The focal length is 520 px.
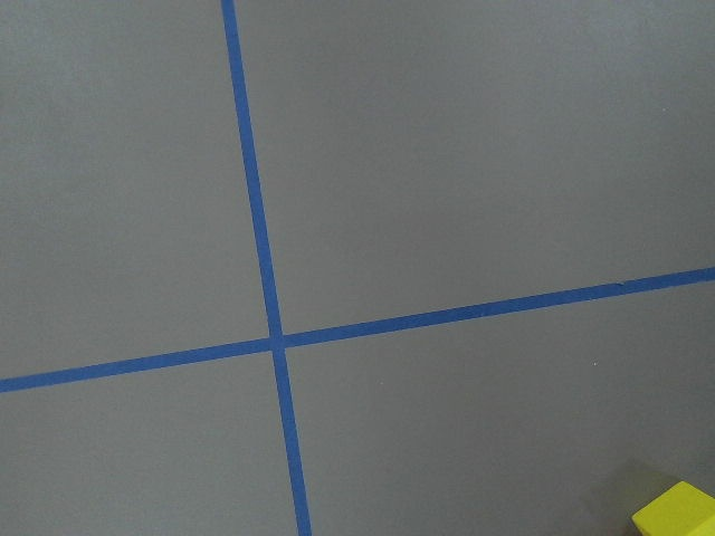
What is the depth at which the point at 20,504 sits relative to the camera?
1.291 ft

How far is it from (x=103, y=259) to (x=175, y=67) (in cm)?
16.1

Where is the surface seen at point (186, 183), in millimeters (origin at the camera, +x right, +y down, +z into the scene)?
(-134, -67, 404)

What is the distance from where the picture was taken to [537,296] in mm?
398

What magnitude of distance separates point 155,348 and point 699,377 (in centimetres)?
41.7

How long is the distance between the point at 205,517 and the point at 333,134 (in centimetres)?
30.9

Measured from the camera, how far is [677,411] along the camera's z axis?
1.290ft

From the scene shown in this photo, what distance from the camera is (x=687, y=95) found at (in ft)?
1.325

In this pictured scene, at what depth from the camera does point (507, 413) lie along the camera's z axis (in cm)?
39.4

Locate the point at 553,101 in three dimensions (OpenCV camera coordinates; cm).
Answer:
(15.3, -13.2, 40.5)

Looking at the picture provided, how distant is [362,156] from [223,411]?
223 millimetres

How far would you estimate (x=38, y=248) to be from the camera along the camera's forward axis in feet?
1.321

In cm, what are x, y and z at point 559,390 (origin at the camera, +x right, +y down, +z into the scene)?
(15.3, 9.1, 39.5)

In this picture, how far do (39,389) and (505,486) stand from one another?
36.3 centimetres

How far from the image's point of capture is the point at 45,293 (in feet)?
1.315

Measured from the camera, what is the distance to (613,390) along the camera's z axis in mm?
394

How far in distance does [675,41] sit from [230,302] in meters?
0.404

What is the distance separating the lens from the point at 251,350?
1.305 feet
